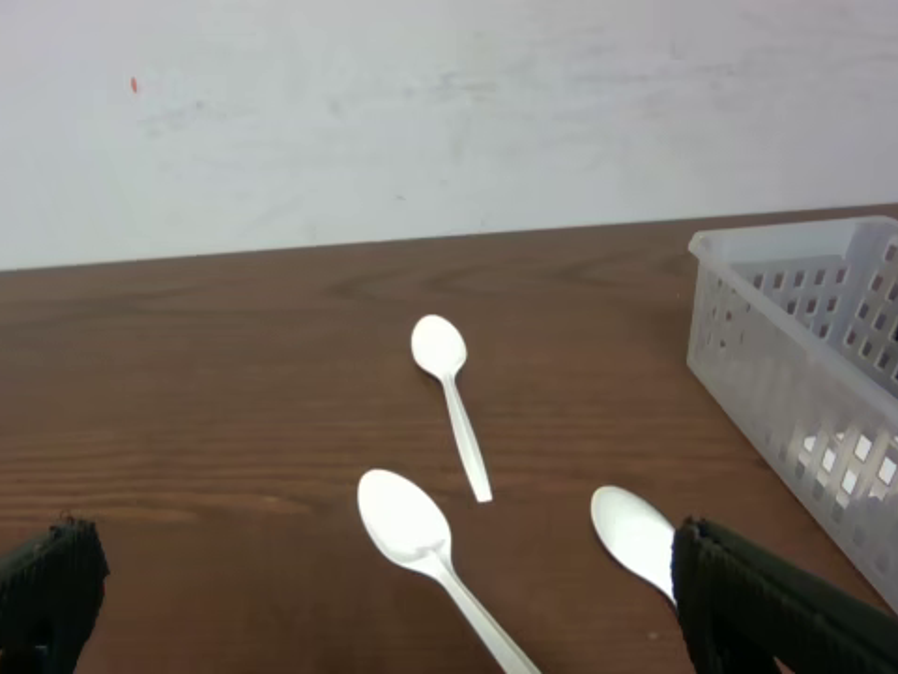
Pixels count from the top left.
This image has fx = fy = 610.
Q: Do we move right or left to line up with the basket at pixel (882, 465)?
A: right
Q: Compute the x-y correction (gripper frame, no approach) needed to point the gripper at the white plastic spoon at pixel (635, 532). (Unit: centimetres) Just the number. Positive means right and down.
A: +12.2, +13.7
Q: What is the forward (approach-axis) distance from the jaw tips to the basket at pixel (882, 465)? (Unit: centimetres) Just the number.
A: 12.6
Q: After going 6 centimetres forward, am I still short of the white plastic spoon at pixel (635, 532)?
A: yes
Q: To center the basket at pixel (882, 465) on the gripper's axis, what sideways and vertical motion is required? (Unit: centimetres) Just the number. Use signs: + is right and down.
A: +20.4, +8.1
